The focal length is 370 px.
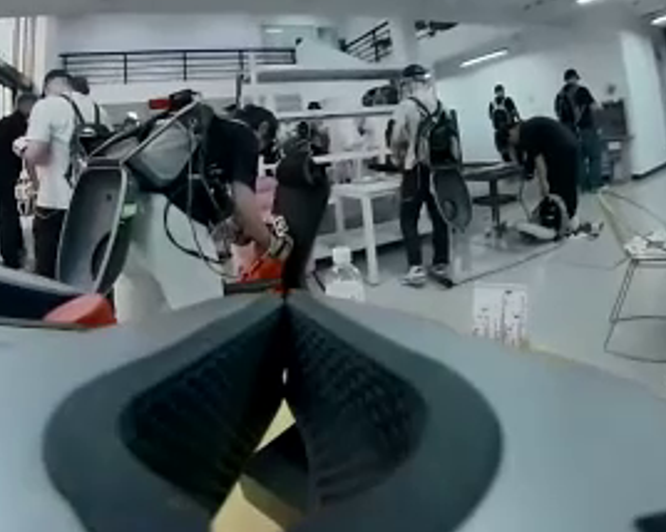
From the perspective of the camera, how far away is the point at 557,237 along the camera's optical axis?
3.376 meters

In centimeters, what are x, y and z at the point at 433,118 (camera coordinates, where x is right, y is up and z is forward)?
(73.6, 99.8, 248.5)

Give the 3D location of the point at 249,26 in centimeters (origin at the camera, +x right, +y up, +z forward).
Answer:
(-98.4, 277.3, 372.0)

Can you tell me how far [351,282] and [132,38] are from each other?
4.422 m

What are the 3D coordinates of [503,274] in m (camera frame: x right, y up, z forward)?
(1.270, -0.118, 2.851)

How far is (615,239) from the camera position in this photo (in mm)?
3008

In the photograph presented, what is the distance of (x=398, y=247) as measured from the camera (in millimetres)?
3789

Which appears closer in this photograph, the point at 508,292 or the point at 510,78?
the point at 508,292

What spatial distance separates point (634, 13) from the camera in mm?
3549

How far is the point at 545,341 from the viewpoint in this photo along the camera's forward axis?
6.425ft

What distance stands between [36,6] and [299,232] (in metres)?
3.245

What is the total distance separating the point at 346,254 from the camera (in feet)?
2.085

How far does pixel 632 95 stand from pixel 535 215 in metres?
2.341

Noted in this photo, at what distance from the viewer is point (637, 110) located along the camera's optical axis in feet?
12.794

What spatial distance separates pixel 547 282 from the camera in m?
2.592

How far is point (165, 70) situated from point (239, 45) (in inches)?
37.48

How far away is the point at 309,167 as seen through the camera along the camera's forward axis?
1584 mm

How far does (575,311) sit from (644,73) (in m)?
4.099

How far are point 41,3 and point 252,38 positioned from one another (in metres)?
2.398
